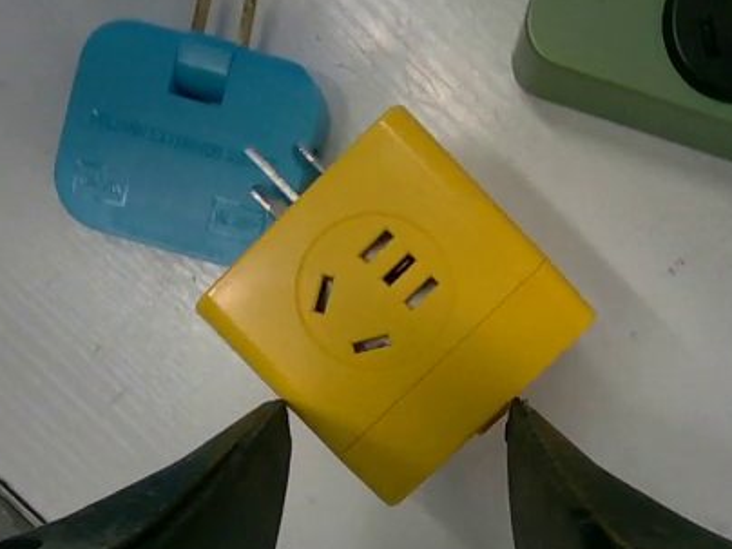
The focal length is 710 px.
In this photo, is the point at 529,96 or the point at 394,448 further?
the point at 529,96

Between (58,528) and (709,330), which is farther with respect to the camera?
(709,330)

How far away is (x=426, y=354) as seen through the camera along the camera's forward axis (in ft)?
0.459

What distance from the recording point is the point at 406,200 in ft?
0.459

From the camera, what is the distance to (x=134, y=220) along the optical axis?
192 millimetres

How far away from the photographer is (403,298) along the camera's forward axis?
0.140 m

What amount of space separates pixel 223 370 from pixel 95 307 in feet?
0.137

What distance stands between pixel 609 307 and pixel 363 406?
8.6 centimetres

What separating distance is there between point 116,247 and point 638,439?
0.516 feet

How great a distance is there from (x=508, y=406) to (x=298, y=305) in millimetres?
47

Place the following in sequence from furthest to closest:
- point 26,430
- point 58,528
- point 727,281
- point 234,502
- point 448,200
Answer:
1. point 26,430
2. point 727,281
3. point 448,200
4. point 234,502
5. point 58,528

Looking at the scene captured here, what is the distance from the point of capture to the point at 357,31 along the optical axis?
0.201m

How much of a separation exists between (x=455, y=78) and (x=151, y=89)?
80 millimetres

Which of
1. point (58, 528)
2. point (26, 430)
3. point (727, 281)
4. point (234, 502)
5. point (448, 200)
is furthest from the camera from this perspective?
point (26, 430)

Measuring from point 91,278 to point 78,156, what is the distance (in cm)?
3.6

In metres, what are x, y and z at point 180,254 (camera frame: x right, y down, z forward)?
(-0.052, -0.005, 0.208)

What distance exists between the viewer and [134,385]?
21.0 cm

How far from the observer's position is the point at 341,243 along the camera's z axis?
0.142 m

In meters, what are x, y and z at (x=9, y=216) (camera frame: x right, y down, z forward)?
(-0.102, -0.016, 0.214)

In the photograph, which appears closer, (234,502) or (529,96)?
(234,502)

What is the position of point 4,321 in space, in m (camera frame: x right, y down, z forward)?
(-0.105, 0.014, 0.215)

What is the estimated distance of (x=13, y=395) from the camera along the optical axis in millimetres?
214

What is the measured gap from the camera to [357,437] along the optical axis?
0.464 feet
